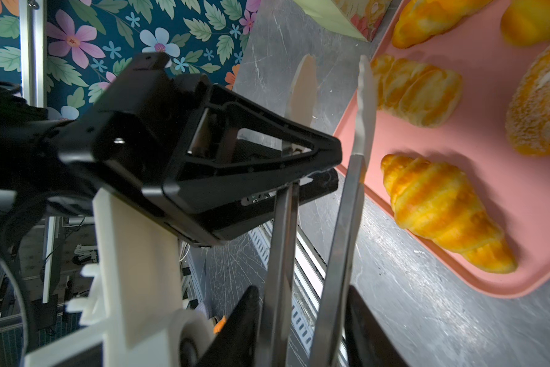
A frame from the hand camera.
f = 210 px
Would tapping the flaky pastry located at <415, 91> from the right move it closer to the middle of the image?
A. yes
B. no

A

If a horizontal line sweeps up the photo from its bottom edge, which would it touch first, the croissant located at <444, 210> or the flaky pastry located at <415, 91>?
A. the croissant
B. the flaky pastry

A

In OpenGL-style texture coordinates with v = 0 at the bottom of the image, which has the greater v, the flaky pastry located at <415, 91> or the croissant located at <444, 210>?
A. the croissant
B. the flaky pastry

B

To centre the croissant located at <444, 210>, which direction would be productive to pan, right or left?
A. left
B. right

B

